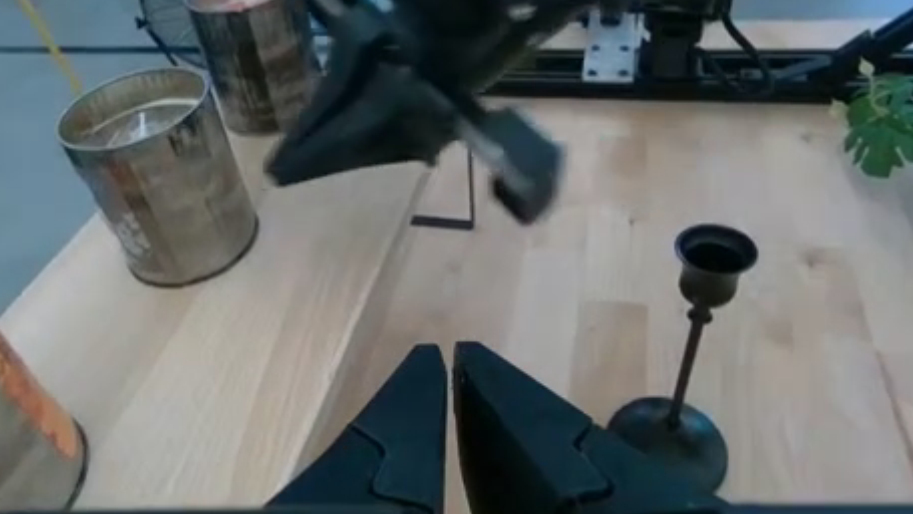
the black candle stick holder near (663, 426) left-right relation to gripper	right
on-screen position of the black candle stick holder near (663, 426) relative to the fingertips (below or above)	below
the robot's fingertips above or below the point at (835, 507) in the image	above
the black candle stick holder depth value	38.6 cm
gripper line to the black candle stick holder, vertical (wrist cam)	17.4 cm down
